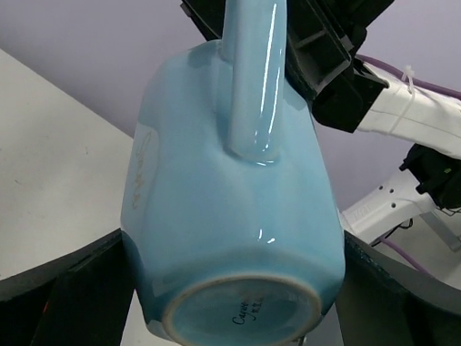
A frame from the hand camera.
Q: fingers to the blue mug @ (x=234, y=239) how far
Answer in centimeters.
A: 6.0
